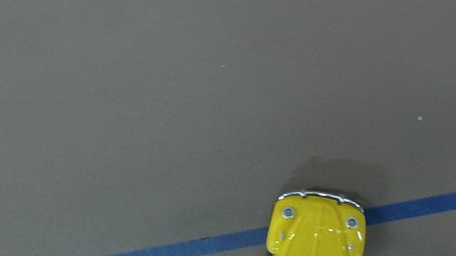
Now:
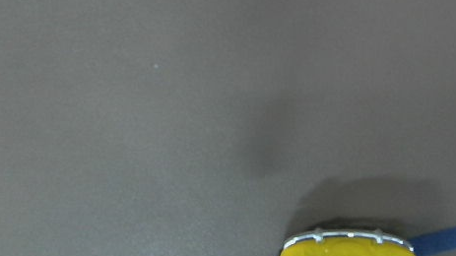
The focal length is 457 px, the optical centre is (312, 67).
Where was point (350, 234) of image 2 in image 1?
[323, 194]
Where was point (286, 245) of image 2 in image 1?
[280, 197]
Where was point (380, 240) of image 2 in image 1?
[342, 200]
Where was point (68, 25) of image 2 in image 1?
[174, 34]
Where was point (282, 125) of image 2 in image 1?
[290, 115]
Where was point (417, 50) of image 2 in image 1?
[378, 77]
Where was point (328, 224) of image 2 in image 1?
[310, 188]
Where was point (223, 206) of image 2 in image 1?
[241, 169]
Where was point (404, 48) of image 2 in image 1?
[371, 75]
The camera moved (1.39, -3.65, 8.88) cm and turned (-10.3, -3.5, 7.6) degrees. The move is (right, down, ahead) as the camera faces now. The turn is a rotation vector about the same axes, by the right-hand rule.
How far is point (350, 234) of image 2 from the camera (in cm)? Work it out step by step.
Same point in image 1: (323, 194)
Lens distortion: small
Corrected for the turn = (323, 194) rotated by (10.3, 3.5, -7.6) degrees = (361, 105)
Disparity in y = 105 - 234 = -129 px
Pixels from centre = 105 - 67 = 38 px
Depth = (focal length × move down - pixels from centre × move ahead) / disparity = (457 × (-3.65) - 38 × 8.88) / (-129) = (-1668.05 - 337.44) / (-129) = -2005.49 / (-129) = 15.5 cm
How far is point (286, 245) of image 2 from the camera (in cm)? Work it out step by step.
Same point in image 1: (280, 197)
Lens distortion: small
Corrected for the turn = (280, 197) rotated by (10.3, 3.5, -7.6) degrees = (320, 113)
Disparity in y = 113 - 245 = -132 px
Pixels from centre = 113 - 67 = 46 px
Depth = (focal length × move down - pixels from centre × move ahead) / disparity = (457 × (-3.65) - 46 × 8.88) / (-132) = (-1668.05 - 408.48) / (-132) = -2076.53 / (-132) = 15.7 cm
